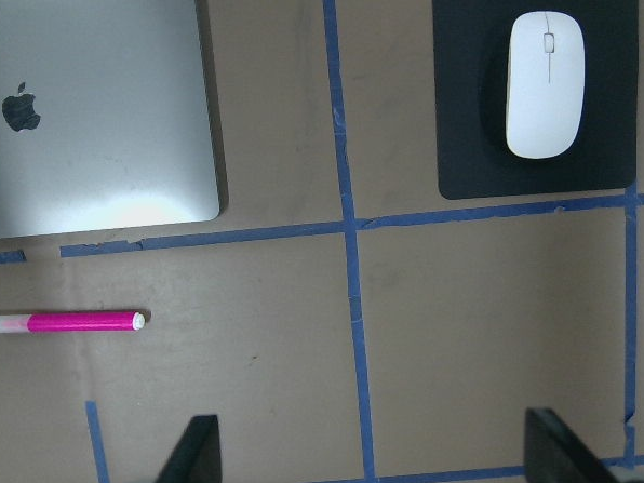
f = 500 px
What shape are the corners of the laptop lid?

The visible corner of the laptop lid is rounded.

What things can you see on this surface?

I can see a silver laptop, a pink pen or marker, a white mouse, a black mouse pad and strips of blue tape.

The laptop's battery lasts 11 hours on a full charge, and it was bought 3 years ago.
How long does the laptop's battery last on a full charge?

The laptop's battery lasts 11 hours on a full charge.

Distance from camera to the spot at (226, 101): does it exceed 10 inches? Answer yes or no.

Yes.

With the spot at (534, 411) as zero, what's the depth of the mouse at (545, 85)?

9.7 inches.

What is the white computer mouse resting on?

A black mouse pad

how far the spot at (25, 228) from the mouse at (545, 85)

17.2 inches.

